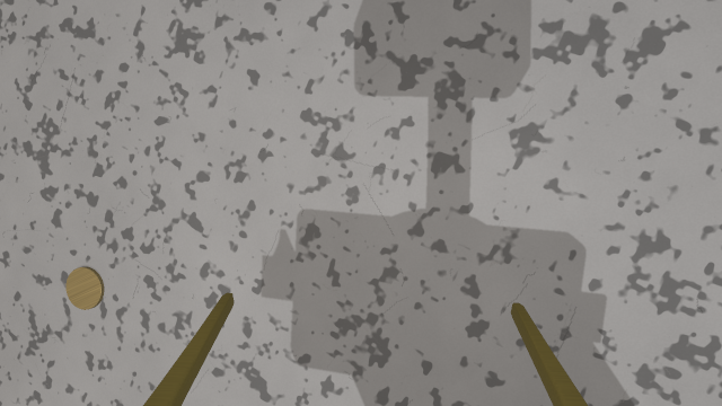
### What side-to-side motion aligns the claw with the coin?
14.3 cm to the left.

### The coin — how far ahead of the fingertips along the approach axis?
5.4 cm.

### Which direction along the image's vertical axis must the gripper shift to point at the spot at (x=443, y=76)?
Up.

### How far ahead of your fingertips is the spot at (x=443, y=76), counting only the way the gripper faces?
6.8 cm.

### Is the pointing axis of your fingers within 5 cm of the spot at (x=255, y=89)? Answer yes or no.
No.

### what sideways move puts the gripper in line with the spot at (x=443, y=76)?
2.7 cm to the right.

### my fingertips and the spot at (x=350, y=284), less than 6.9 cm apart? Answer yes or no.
Yes.

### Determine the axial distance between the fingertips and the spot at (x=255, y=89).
7.9 cm.

